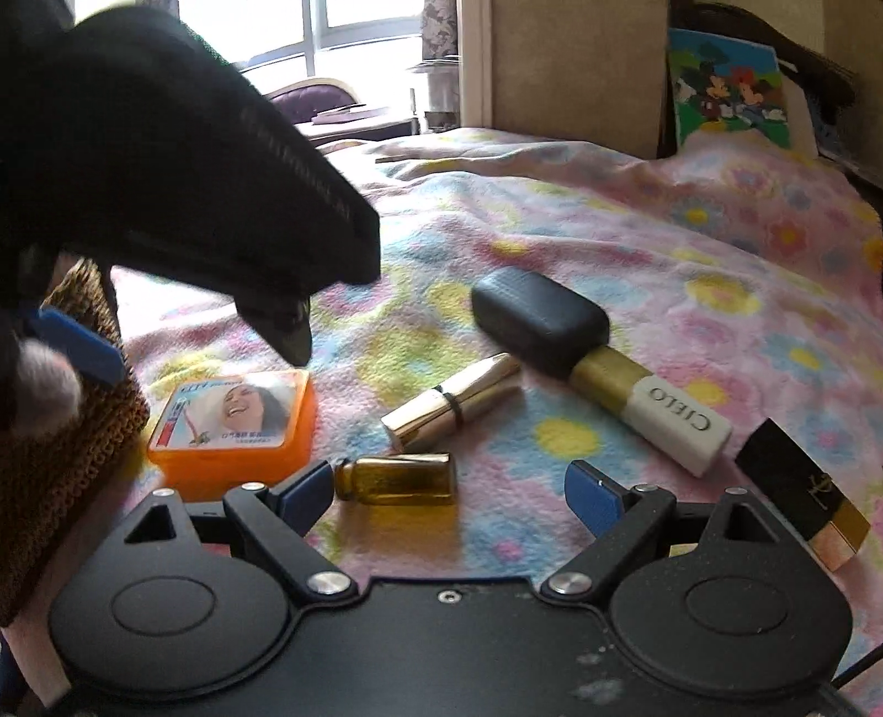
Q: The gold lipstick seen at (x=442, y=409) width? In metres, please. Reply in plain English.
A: The width across the gold lipstick seen at (x=442, y=409) works out to 0.022 metres.
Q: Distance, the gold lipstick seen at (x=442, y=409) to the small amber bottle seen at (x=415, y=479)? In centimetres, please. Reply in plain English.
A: The straight-line distance between the gold lipstick seen at (x=442, y=409) and the small amber bottle seen at (x=415, y=479) is 3.7 centimetres.
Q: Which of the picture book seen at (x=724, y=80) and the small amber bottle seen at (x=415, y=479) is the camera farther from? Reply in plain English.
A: Of the picture book seen at (x=724, y=80) and the small amber bottle seen at (x=415, y=479), the more remote from the camera is the picture book.
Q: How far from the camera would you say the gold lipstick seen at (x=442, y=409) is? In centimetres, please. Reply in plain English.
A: The distance between the lens and the gold lipstick seen at (x=442, y=409) is 18.6 centimetres.
